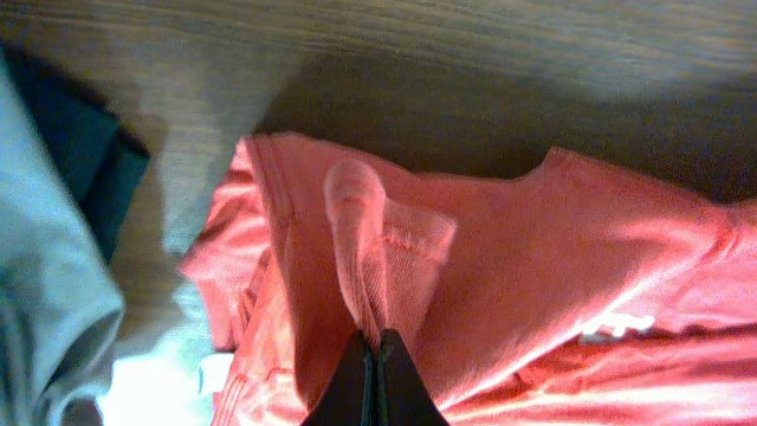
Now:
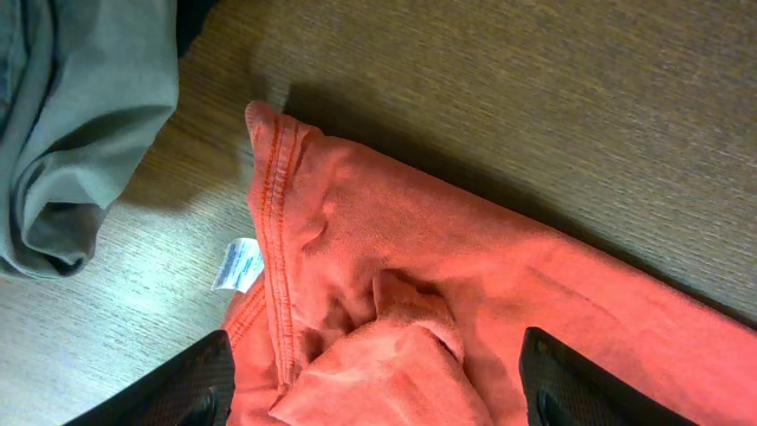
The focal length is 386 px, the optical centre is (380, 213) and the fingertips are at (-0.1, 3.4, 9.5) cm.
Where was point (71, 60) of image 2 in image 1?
[39, 319]
